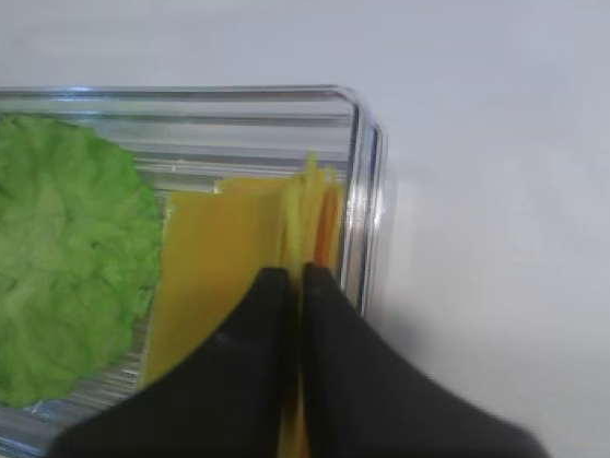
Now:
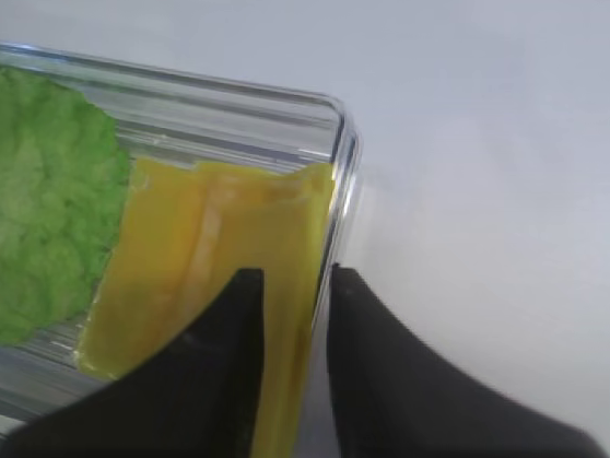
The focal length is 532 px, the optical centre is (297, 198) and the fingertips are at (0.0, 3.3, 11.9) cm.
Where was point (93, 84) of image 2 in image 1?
[104, 118]
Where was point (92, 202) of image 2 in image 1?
[120, 241]
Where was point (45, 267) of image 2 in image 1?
[79, 313]
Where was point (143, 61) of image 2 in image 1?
[149, 84]
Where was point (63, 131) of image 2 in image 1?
[81, 171]
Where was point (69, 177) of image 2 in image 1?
[92, 218]
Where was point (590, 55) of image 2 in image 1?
out of view
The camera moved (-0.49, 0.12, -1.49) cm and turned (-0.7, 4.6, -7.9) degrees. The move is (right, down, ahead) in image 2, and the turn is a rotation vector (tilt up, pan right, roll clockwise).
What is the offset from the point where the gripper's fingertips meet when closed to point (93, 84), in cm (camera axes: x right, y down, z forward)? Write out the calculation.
Match in image 1: (104, 118)
Lens distortion: small
Without the rotation = (104, 118) rotated by (0.7, -4.6, 7.9) degrees = (68, 79)
Disparity in x = 68 − 93 = -25 px
Pixels from centre = 68 − 297 = -229 px
Depth = (focal length × move right − pixels from centre × move ahead) ÷ disparity = (532 × (-0.49) − (-229) × (-1.49)) ÷ (-25) = (-260.68 − 341.21) ÷ (-25) = -601.89 ÷ (-25) = 24.1 cm
Right of the camera ≈ -9.1 cm
Down from the camera ≈ -5.1 cm
Offset = (right, down, depth) − fingertips = (-9.1, -5.1, 24.1) − (0.0, 3.3, 11.9) = (-9.1, -8.4, 12.2) cm
Between the fingers? no
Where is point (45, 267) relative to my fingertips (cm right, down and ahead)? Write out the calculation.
Match in image 1: (79, 313)
Lens distortion: small
Without the rotation = (79, 313) rotated by (0.7, -4.6, 7.9) degrees = (14, 275)
Disparity in x = 14 − 45 = -31 px
Pixels from centre = 14 − 297 = -283 px
Depth = (focal length × move right − pixels from centre × move ahead) ÷ disparity = (532 × (-0.49) − (-283) × (-1.49)) ÷ (-31) = (-260.68 − 421.67) ÷ (-31) = -682.35 ÷ (-31) = 22.0 cm
Right of the camera = (x − centre x) × depth ÷ focal length = (45 − 297) × 22.0 ÷ 532 = -10.4 cm
Down from the camera = (y − centre y) × depth ÷ focal length = (267 − 198) × 22.0 ÷ 532 = 2.9 cm
Offset = (right, down, depth) − fingertips = (-10.4, 2.9, 22.0) − (0.0, 3.3, 11.9) = (-10.4, -0.4, 10.1) cm
Between the fingers? no
